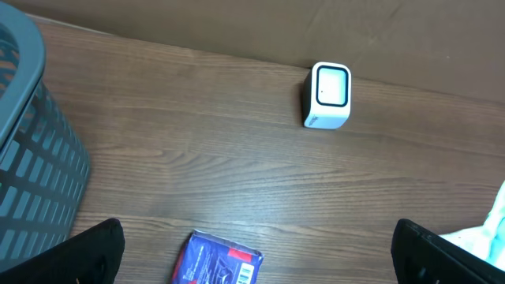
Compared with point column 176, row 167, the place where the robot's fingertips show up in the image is lower.
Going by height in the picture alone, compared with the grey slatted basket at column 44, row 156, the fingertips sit lower.
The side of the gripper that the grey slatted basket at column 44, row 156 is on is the left.
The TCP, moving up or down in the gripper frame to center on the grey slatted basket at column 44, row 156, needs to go 67 millimetres down.
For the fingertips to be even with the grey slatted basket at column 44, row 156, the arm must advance 178 millimetres.
